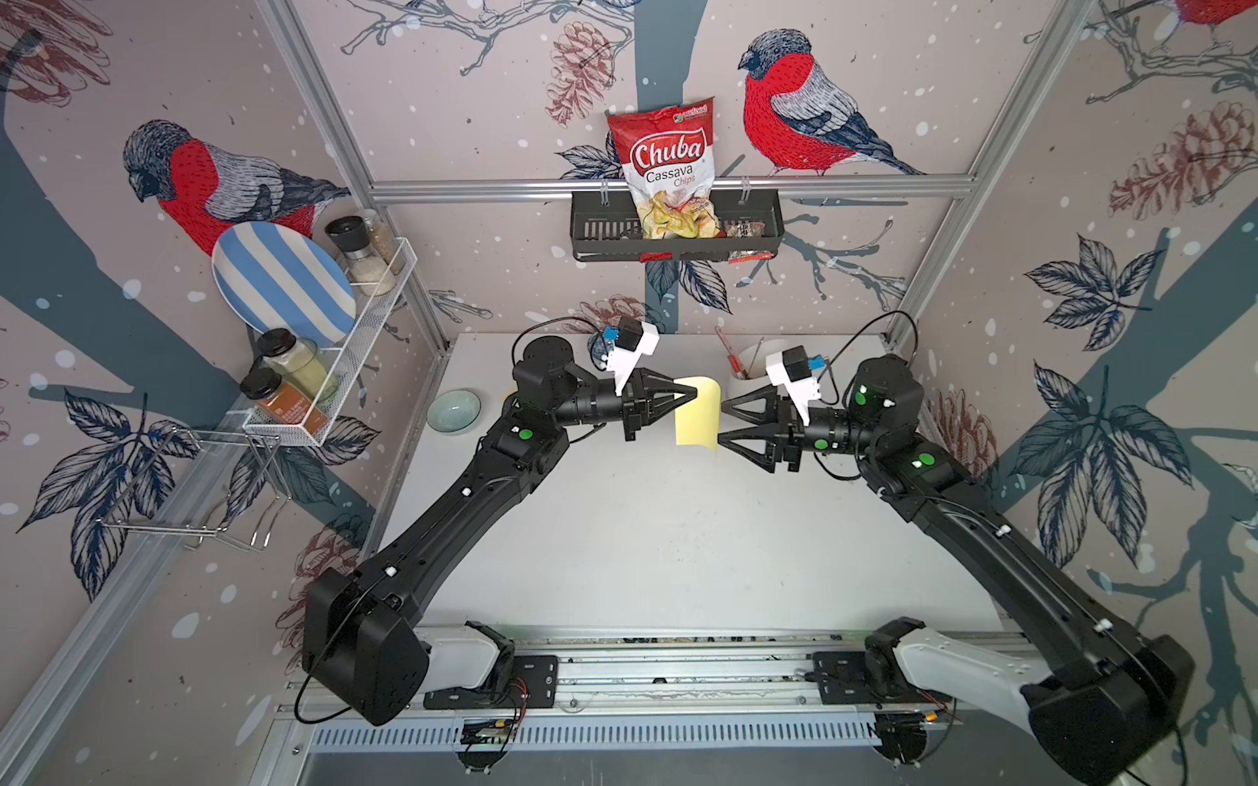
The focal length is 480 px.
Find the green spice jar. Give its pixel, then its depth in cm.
(295, 359), 65.2 cm
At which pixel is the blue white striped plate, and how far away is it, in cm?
(268, 277), 70.6 cm
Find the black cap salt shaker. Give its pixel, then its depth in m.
(352, 236), 0.797 m
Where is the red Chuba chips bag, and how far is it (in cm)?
(665, 150), 80.9 cm
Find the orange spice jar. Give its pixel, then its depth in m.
(265, 388), 0.599 m
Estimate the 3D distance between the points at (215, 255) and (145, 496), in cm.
31.7
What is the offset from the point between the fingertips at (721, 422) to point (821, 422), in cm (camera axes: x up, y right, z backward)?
0.5, 11.5, 5.1
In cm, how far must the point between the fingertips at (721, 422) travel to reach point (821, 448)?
12.8
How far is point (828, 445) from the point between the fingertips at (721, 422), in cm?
13.6
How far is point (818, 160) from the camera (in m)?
0.954
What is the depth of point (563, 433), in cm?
57.1
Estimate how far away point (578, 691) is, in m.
0.748
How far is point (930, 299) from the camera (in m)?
1.145
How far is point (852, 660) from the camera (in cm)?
76.3
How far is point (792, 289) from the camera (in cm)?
120.0
